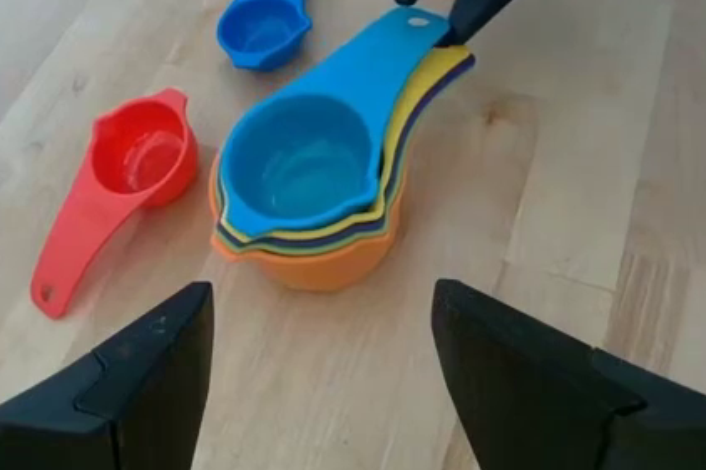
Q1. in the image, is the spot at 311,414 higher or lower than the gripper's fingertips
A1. lower

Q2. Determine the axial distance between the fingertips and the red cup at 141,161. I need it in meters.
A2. about 0.214 m

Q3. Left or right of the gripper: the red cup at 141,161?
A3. left

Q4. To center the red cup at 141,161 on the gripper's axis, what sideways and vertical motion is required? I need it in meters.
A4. 0.091 m left, 0.022 m down

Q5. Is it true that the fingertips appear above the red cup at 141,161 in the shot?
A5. no

